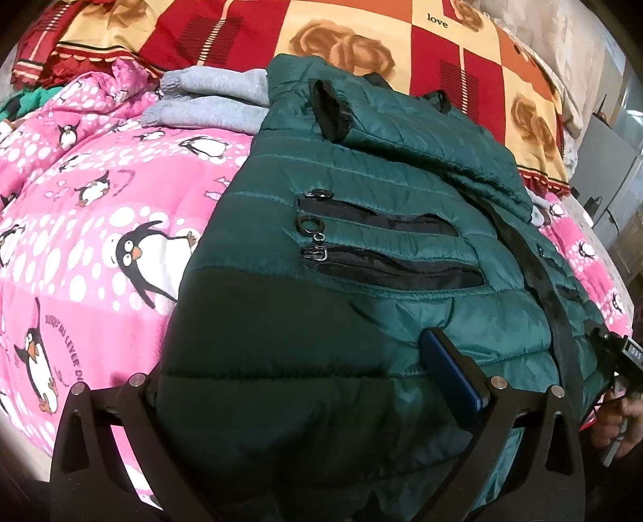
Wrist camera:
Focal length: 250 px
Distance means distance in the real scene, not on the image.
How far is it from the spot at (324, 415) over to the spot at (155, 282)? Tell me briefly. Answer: Looks like 9.8 centimeters.
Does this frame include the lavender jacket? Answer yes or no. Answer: No.
